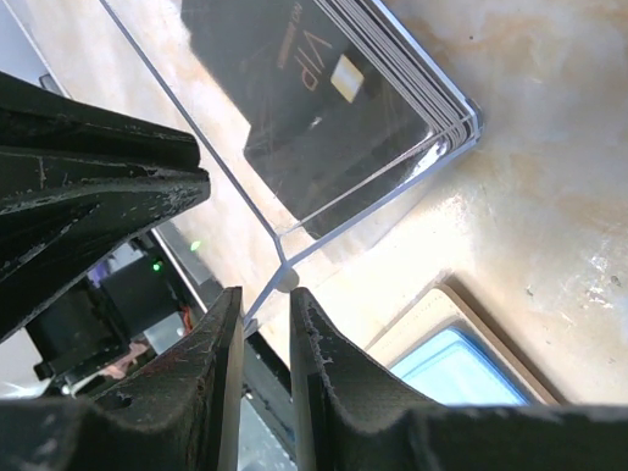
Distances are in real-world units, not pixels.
distance from pixel column 434, row 271 to pixel column 129, row 21:
219 mm
camera range gap pixel column 481, row 201 over pixel column 109, row 187:
26 mm
est. distance pixel column 496, row 64 to pixel column 37, row 25:
505 mm
sensor-to-pixel column 129, row 21 distance:
281 mm
shallower of pixel column 496, row 64 and pixel column 37, row 25:
pixel column 496, row 64
pixel column 434, row 271 or pixel column 523, row 314 farther away:
pixel column 434, row 271
